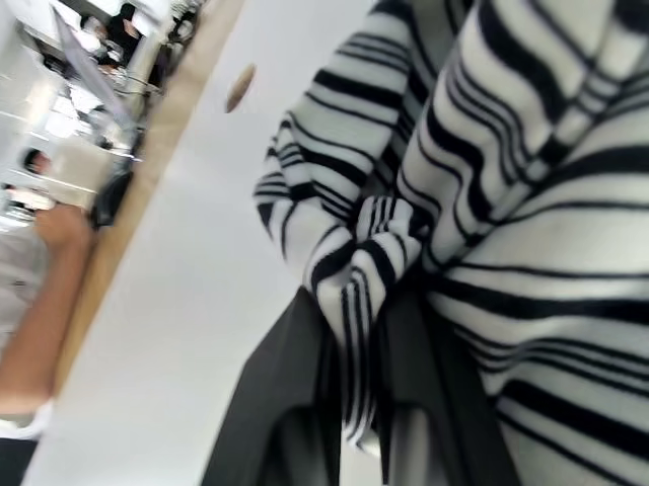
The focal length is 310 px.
What depth does the camera see the striped cloth seen at (360, 304) at? Tell me briefly.
=> Estimated at 6.5cm.
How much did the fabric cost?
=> I can't tell the fabric's price from the photo.
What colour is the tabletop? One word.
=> White
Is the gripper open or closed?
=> Closed on the fabric
